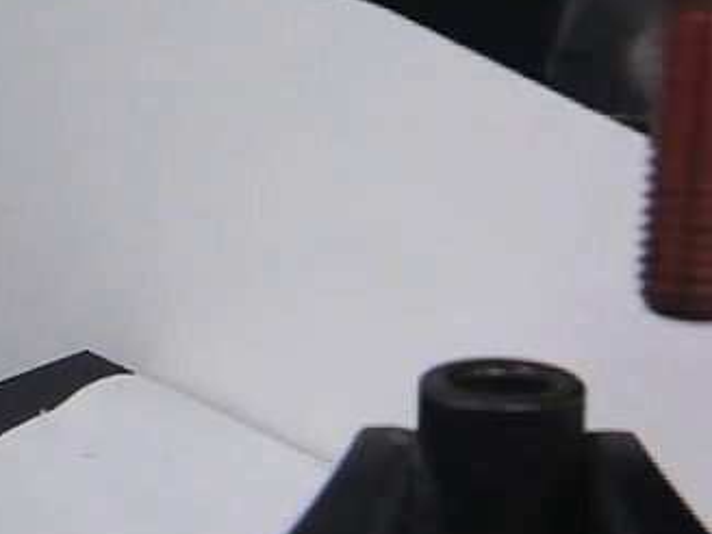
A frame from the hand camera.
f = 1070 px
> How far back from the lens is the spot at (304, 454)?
The distance between the lens and the spot at (304, 454) is 82.9 centimeters.
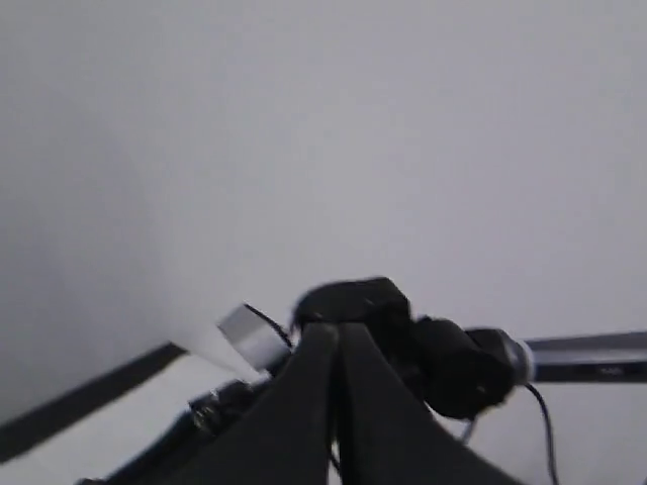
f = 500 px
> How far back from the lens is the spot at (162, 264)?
The distance between the lens and the spot at (162, 264) is 88.5 centimeters.
